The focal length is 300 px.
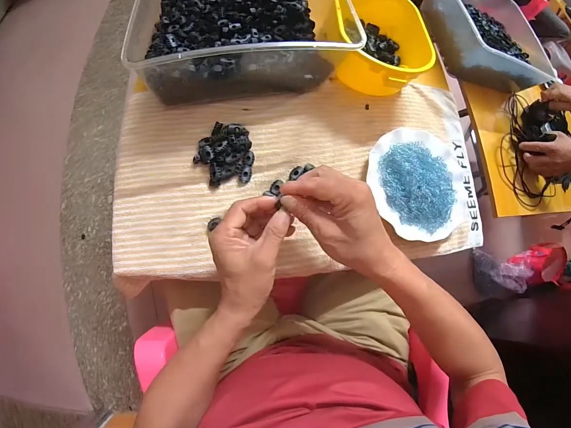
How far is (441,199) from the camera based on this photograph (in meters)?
0.420

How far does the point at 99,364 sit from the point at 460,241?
3.384 ft

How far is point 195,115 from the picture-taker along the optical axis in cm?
42.0

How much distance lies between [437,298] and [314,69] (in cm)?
36.1

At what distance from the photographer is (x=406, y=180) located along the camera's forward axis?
1.373 feet

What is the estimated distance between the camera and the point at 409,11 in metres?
0.429

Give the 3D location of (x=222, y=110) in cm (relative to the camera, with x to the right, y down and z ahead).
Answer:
(-9.9, -15.5, 42.9)

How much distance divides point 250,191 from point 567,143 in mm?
649

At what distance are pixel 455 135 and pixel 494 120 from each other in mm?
240

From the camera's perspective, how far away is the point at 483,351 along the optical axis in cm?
28.0

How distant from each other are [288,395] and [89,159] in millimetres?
978

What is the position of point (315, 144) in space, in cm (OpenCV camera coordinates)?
(4.4, -10.4, 44.1)

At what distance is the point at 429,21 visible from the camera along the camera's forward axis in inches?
21.11

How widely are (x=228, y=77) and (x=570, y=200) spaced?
902mm

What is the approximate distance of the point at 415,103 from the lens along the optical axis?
49.3 cm

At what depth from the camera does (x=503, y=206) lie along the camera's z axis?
19.36 inches

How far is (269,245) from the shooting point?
0.303 m

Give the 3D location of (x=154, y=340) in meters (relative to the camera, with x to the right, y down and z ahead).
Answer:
(-0.195, 0.178, 0.378)
